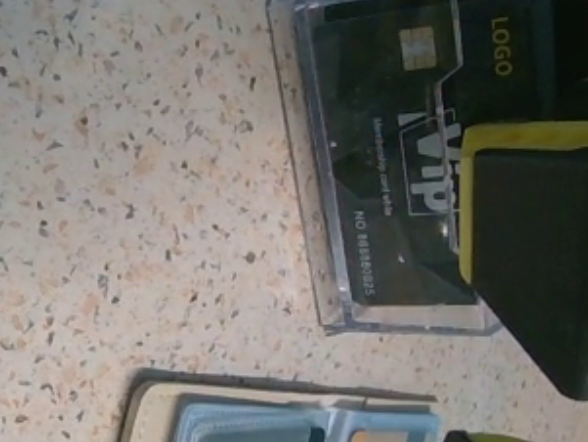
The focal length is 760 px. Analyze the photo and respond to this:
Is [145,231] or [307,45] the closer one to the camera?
[145,231]

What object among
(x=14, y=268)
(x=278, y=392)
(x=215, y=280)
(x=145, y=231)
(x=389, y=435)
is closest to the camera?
(x=14, y=268)

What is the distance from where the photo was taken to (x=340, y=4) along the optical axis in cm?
21.4

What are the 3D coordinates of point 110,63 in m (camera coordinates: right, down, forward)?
(-0.042, -0.036, 0.170)

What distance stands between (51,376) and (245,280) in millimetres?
65

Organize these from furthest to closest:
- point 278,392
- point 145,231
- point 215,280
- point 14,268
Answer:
point 278,392, point 215,280, point 145,231, point 14,268

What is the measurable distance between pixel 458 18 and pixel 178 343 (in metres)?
0.112

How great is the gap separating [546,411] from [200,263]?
256 millimetres

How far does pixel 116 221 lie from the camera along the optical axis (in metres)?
0.177

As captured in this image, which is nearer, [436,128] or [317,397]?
[436,128]

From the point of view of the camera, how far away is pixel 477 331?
23.5 centimetres

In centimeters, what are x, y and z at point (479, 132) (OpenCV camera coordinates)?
(4.5, -2.2, 19.5)

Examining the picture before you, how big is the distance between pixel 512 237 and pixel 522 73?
5.8 cm

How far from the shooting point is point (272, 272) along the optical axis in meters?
0.224

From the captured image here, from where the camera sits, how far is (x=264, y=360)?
225 mm

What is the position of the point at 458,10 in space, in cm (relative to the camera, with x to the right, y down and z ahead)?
(4.2, -5.5, 20.6)

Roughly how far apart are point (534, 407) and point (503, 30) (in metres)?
0.232

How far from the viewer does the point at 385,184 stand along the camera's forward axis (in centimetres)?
22.3

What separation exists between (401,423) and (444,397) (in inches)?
1.74

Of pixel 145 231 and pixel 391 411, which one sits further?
pixel 391 411

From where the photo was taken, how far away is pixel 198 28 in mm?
190

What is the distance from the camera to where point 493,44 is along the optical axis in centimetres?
20.8

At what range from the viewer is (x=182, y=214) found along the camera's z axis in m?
0.193
